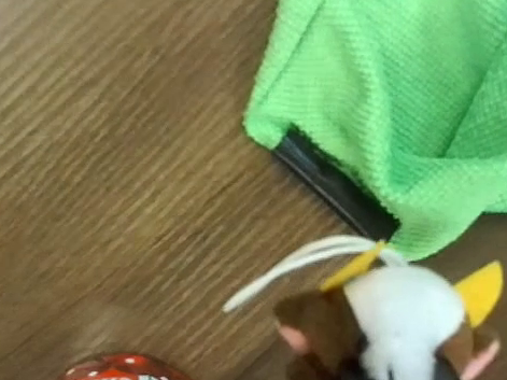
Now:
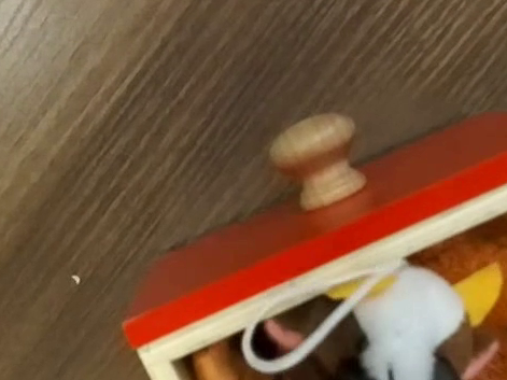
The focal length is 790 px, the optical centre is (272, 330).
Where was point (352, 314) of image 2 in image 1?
moved
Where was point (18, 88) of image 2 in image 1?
out of view
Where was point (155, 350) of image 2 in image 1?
out of view
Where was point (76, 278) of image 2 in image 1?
out of view
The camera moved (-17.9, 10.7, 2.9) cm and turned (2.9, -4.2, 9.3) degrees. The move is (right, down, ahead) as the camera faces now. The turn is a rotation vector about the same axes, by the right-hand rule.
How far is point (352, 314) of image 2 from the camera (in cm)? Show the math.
Same point in image 1: it moved, so can't triangulate
Depth by eye: about 17.2 cm
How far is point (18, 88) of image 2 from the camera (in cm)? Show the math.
Same point in image 1: out of view, so can't triangulate
Depth by eye: about 25.3 cm
